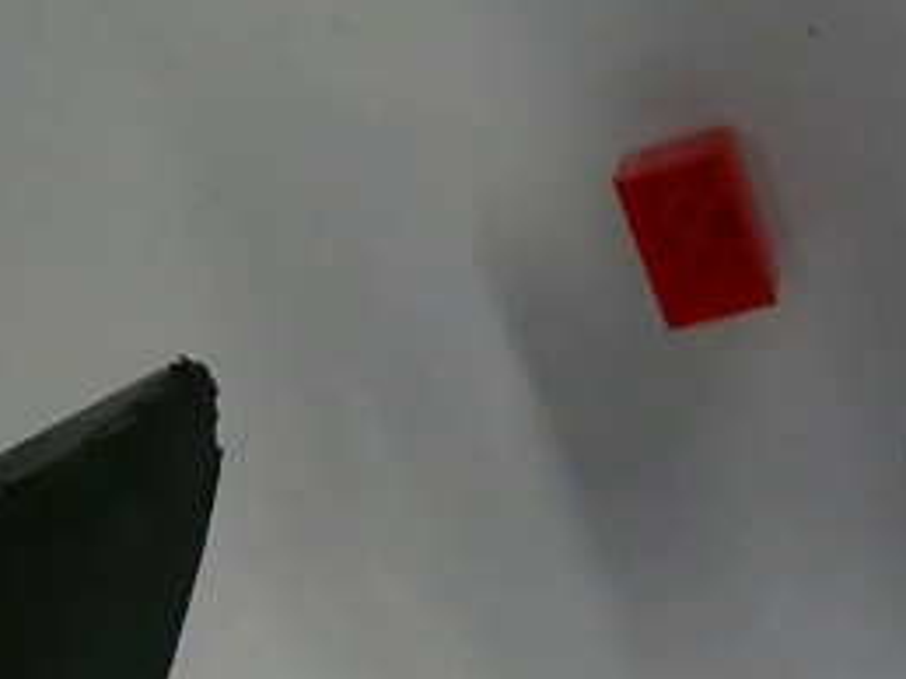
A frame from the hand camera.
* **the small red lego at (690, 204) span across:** 0.02 m
